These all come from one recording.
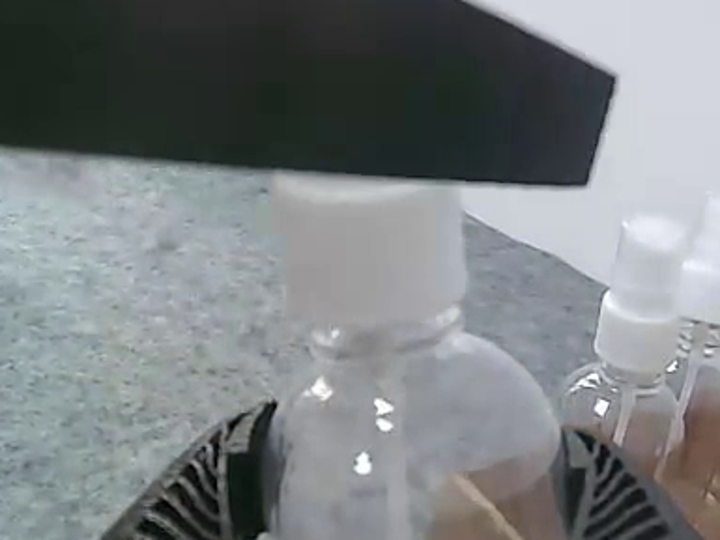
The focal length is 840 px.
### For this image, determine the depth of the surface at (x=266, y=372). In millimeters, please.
Roughly 408 mm.

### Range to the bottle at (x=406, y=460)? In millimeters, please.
Somewhere near 104 mm.

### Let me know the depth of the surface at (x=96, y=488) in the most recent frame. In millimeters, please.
Estimated at 324 mm.

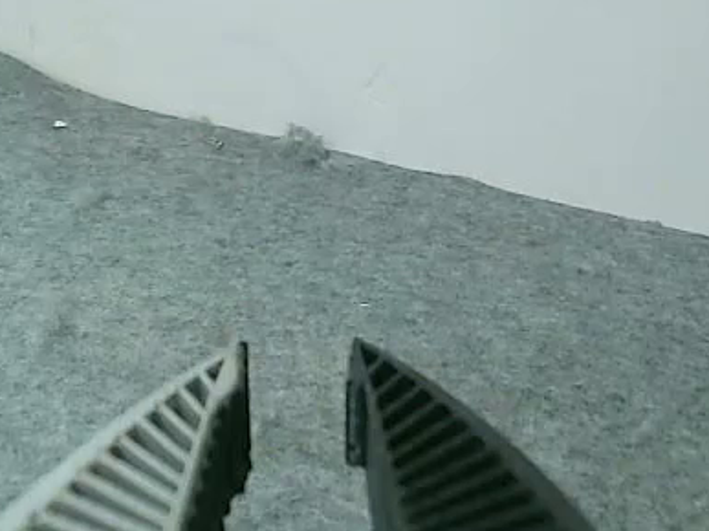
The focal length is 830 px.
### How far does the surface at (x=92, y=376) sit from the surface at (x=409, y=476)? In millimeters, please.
~226 mm

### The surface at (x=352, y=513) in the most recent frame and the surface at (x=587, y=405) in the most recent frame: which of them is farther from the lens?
The surface at (x=587, y=405) in the most recent frame, it's more distant.

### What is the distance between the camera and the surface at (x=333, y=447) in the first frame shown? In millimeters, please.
Somewhere near 107 mm.

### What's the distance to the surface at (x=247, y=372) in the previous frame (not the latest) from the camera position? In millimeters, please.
406 mm from the camera.

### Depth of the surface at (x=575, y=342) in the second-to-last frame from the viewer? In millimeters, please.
Its depth is about 485 mm.

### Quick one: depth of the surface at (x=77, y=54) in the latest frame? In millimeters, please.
Roughly 485 mm from the viewpoint.

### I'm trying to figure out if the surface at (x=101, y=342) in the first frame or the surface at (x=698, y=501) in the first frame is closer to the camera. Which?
The surface at (x=698, y=501) in the first frame is nearer.

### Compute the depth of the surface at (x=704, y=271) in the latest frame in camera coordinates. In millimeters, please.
I'd say 391 mm.

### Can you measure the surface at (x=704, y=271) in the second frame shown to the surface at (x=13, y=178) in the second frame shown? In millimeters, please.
Close to 331 mm.

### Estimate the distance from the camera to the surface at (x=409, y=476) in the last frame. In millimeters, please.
98 mm.

